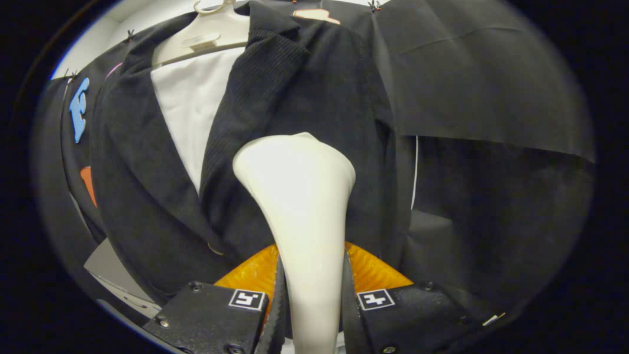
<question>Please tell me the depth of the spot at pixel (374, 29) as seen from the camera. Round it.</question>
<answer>In camera coordinates, the spot at pixel (374, 29) has a depth of 52 centimeters.</answer>
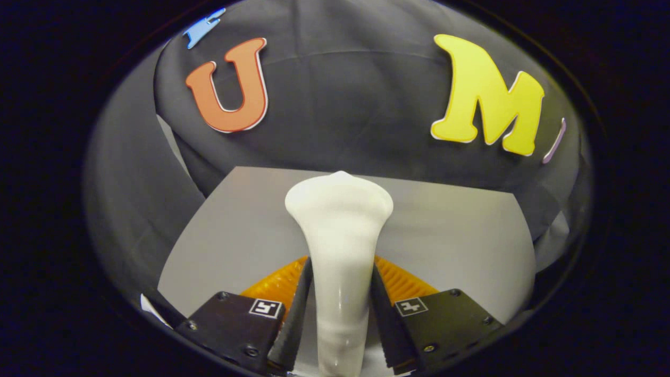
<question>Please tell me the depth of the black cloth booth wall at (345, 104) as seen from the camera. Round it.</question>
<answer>In camera coordinates, the black cloth booth wall at (345, 104) has a depth of 32 centimeters.</answer>
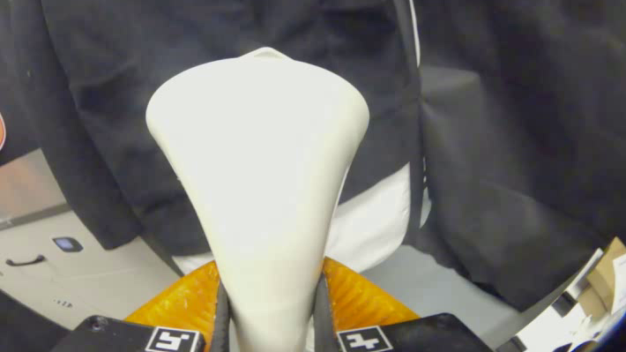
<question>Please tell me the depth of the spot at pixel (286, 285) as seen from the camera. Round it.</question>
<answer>In camera coordinates, the spot at pixel (286, 285) has a depth of 11 centimeters.</answer>
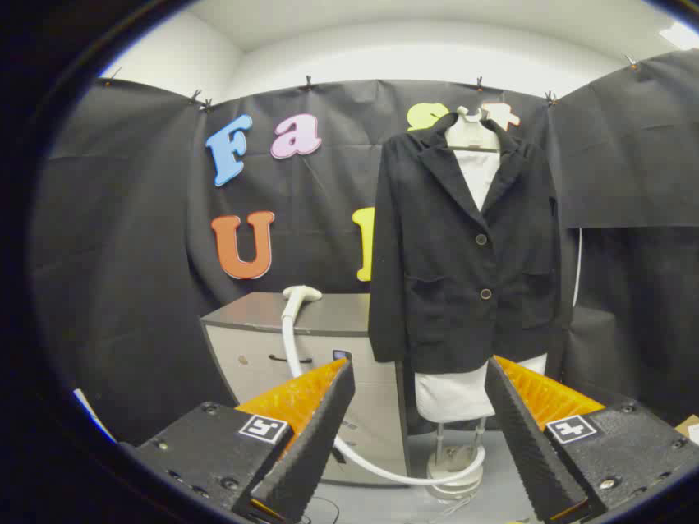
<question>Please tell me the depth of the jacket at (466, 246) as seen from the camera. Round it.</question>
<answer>In camera coordinates, the jacket at (466, 246) has a depth of 49 centimeters.</answer>
